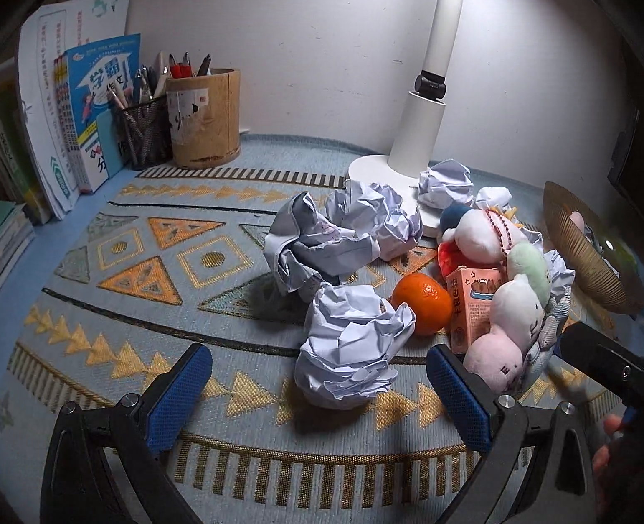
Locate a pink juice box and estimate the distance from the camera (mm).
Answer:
(472, 306), 145 mm

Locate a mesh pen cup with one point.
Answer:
(147, 130)

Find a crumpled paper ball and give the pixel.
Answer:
(353, 348)

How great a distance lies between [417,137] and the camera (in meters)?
0.253

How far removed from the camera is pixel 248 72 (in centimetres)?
26.9

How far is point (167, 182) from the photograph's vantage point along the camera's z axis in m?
0.257

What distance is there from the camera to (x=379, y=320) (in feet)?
0.345

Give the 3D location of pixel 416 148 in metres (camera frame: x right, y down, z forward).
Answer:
(0.109, -0.132, 0.263)

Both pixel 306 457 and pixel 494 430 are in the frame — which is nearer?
pixel 494 430

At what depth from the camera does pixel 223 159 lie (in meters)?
0.287

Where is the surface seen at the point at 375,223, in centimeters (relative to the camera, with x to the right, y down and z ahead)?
(4.0, -2.8, 18.6)

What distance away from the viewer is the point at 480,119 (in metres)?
0.284

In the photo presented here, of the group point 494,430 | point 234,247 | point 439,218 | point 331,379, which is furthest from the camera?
point 439,218

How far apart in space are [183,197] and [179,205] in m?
0.014

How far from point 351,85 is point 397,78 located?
2.50 inches

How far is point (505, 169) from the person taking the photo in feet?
1.083

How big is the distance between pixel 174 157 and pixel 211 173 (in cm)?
6.9

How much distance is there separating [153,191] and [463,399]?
32.4 centimetres

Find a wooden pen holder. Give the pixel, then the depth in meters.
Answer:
(205, 118), 0.238 meters

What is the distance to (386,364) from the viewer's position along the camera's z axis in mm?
97

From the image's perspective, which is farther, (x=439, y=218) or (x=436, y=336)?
(x=439, y=218)
